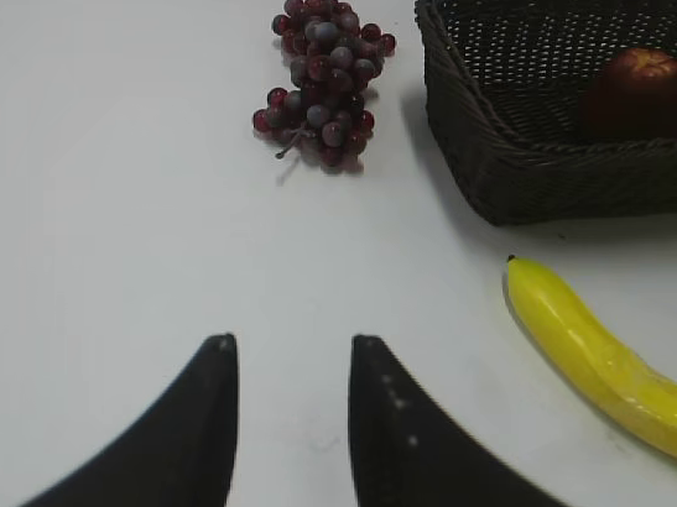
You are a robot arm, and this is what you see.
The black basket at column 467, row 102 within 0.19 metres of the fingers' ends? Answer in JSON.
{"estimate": false}
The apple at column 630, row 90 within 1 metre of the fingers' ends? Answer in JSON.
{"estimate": true}
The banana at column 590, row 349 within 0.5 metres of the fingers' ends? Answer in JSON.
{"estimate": true}
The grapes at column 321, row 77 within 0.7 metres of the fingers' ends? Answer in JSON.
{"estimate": true}
